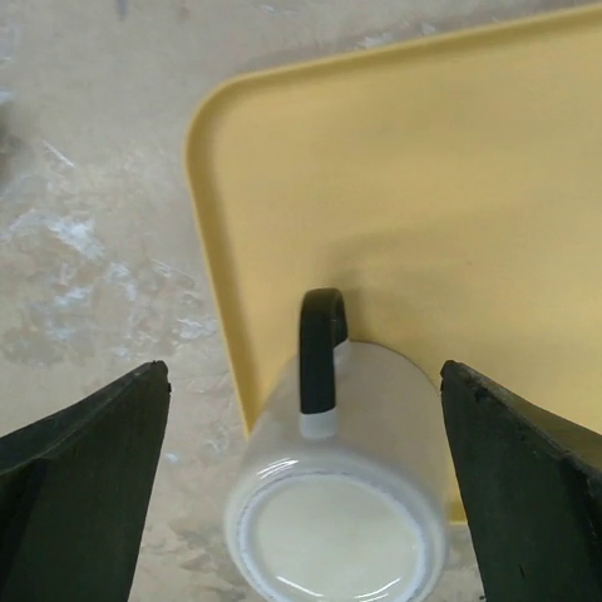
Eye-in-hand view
distance from fingertips to the yellow tray at [519, 188]: 136 mm
tool tip to the white mug at [339, 526]: 64 mm
